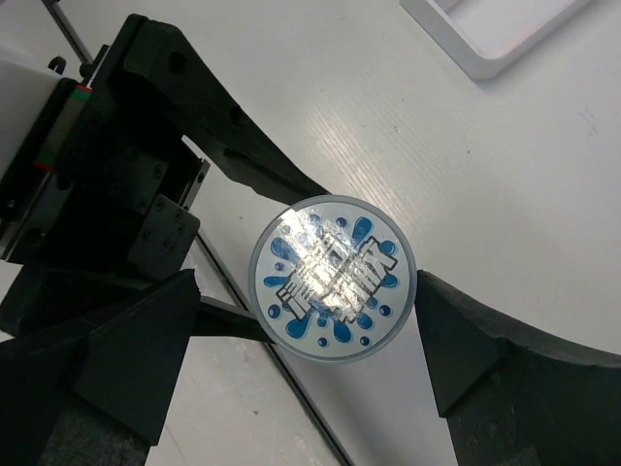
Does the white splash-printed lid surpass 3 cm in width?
yes
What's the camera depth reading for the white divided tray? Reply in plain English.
38.9 cm from the camera.
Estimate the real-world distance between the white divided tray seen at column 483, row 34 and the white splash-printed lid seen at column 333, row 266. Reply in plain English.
Close to 36.5 cm.
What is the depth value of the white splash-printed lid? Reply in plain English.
It's roughly 14.4 cm from the lens.
